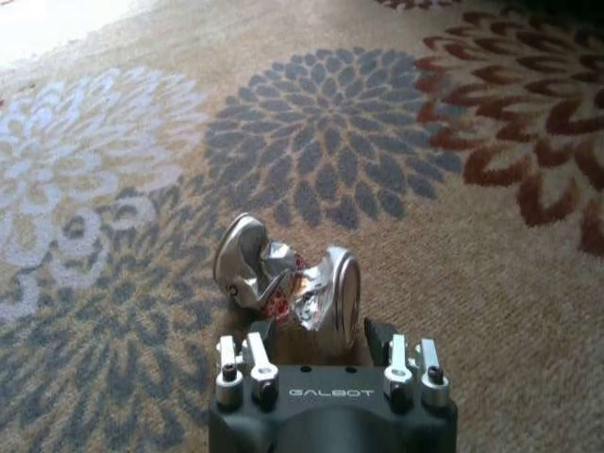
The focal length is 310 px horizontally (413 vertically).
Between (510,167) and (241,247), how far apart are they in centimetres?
27.2

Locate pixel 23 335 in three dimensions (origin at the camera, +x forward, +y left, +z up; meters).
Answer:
(0.267, 0.245, -0.069)

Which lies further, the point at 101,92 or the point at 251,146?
the point at 101,92

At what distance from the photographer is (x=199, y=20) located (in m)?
0.777

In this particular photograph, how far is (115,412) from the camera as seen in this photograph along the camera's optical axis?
0.215 meters

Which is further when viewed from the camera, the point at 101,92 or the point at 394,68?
the point at 101,92

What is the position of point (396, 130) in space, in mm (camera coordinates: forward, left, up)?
(370, -111, 89)

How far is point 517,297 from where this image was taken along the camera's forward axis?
0.737 feet

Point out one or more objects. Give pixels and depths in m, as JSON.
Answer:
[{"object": "crushed silver can", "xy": [289, 286], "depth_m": 0.224}]

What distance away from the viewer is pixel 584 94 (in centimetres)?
36.2

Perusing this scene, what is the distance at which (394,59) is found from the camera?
19.08 inches

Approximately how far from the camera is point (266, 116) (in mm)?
435

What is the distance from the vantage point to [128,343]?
0.247 m

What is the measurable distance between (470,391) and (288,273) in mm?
133

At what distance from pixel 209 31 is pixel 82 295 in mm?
576

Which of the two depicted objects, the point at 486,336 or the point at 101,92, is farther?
the point at 101,92

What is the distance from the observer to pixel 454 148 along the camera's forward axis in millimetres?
336

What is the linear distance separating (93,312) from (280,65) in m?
0.403
